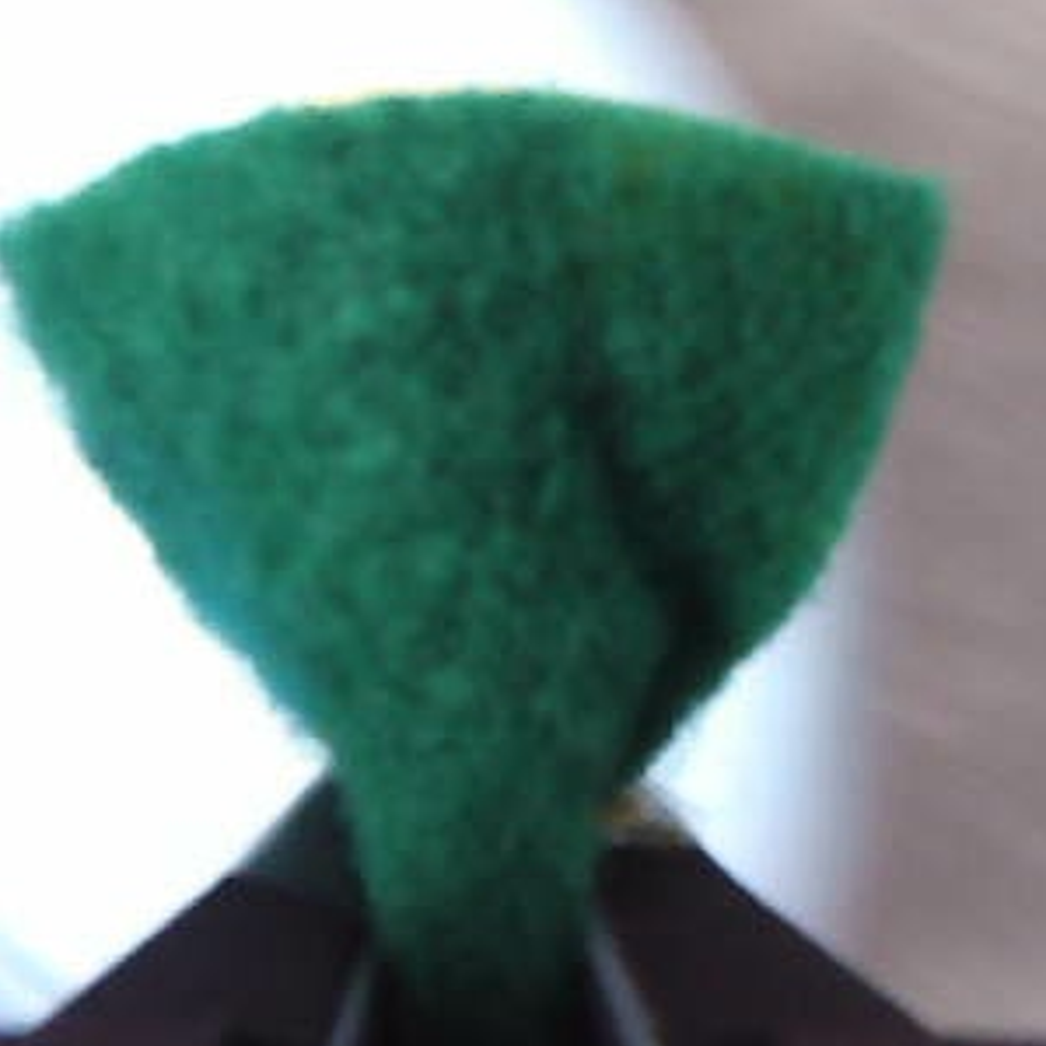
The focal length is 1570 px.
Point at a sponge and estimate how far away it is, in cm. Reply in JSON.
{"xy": [488, 397], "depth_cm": 9.4}
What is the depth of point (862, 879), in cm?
30.7
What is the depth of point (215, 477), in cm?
9.8
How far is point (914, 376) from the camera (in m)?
0.344
